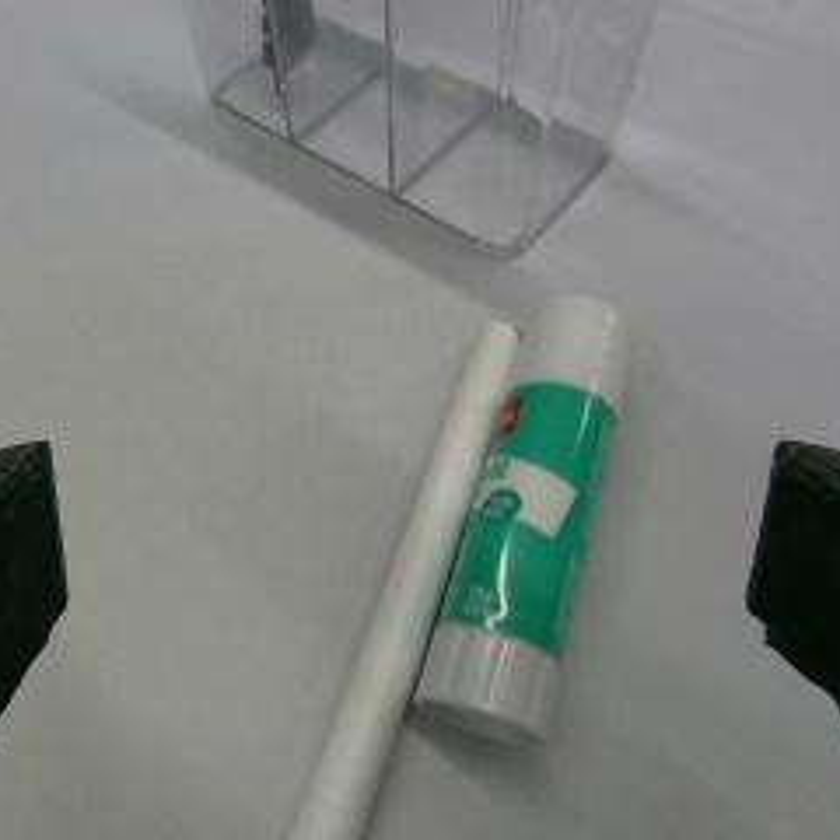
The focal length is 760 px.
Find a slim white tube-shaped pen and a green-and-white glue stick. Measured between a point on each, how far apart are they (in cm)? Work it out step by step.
Slim white tube-shaped pen: at (379, 687), depth ≈ 15.4 cm
Green-and-white glue stick: at (491, 666), depth ≈ 13.7 cm
Gap across the image ≈ 2.2 cm
Depth gap = 15.4 − 13.7 = 1.7 cm
Straight-line distance = √(gap across the image² + depth gap²) = √(2.2² + 1.7²) = 2.8 cm
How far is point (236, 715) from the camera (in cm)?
15.9
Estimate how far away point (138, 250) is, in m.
0.229
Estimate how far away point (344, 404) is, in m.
0.196
